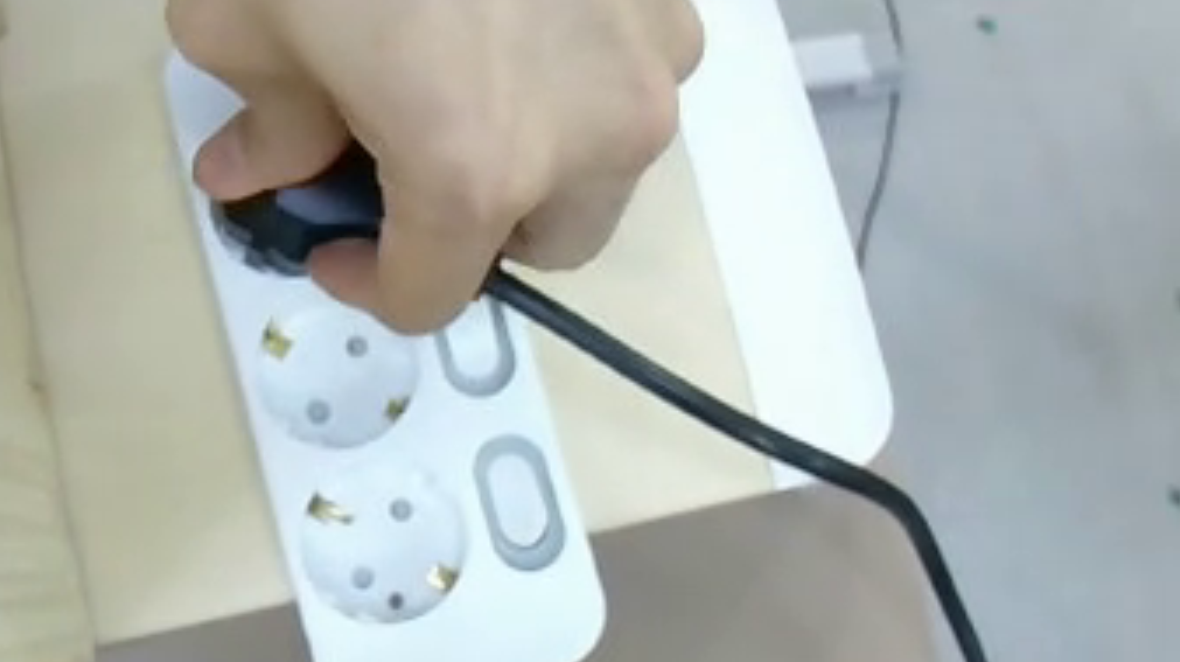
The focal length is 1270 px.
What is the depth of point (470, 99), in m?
0.20
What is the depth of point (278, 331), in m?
0.29
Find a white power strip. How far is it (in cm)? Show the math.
Location: (411, 467)
Edge pixels: (260, 459), (537, 383)
Size in the image = sqrt((537 - 260)**2 + (459 - 383)**2) = 287 px
Physical size ~ 6.7 cm
Distance = focal length * physical size / size in the image = 1270 * 6.7 / 287 = 29.6 cm
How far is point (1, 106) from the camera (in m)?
0.33
